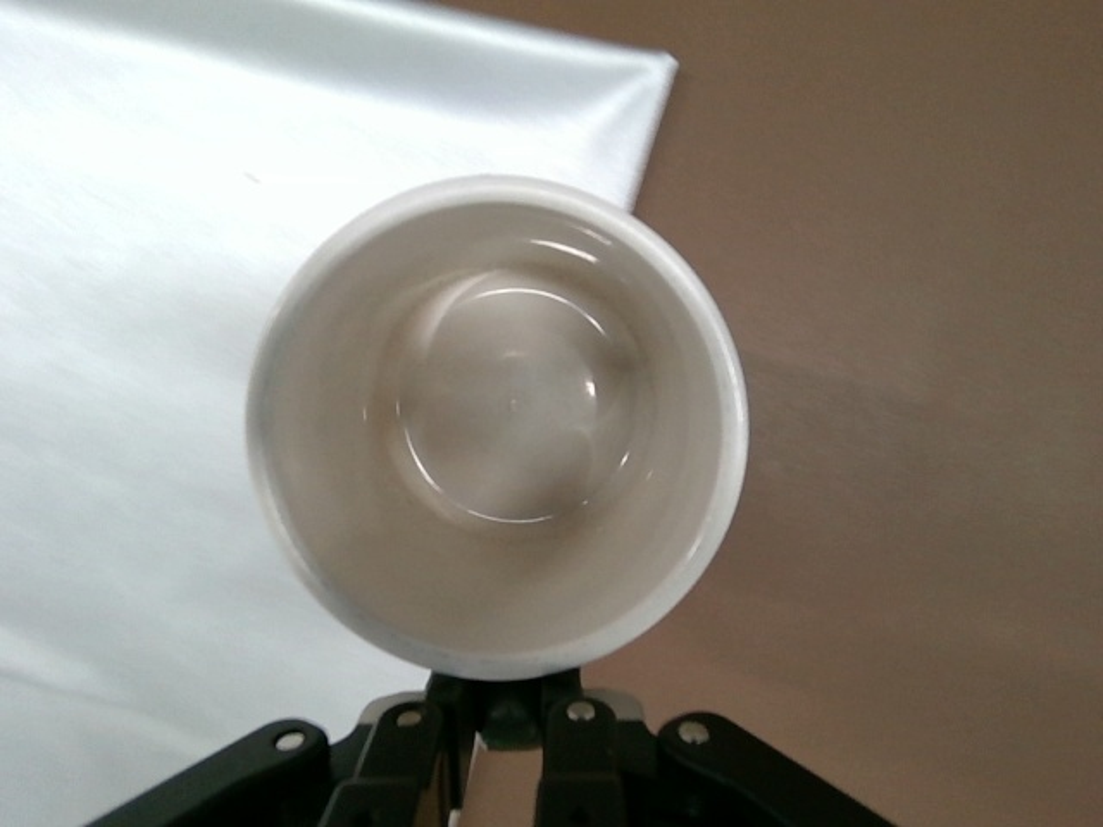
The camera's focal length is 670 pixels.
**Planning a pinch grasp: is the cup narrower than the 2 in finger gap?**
No.

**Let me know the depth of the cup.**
I'd estimate 7.7 in.

